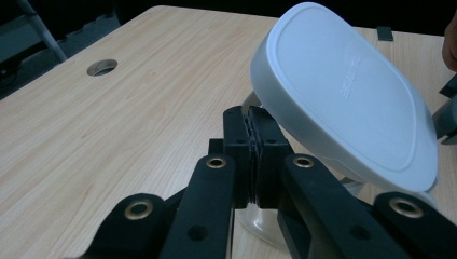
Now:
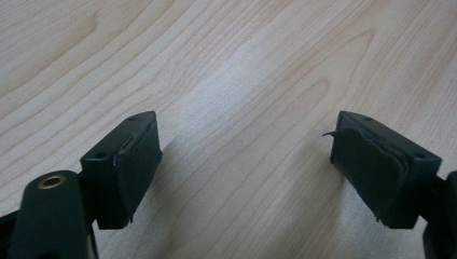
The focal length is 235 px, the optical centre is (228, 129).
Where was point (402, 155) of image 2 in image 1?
on the gripper
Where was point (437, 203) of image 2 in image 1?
on the gripper
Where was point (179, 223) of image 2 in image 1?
out of view
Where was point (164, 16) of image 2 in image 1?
out of view
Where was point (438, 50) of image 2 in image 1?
out of view
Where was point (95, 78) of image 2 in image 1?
out of view
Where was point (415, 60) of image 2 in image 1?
out of view
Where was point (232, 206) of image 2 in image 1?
out of view
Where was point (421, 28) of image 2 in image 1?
out of view
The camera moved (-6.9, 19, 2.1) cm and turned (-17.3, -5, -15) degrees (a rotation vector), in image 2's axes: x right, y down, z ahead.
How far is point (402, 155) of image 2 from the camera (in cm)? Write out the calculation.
Same point in image 1: it moves with the camera, so can't triangulate
Estimated depth ≈ 6.3 cm
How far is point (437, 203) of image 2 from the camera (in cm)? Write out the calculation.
Same point in image 1: it moves with the camera, so can't triangulate
Estimated depth ≈ 6.0 cm
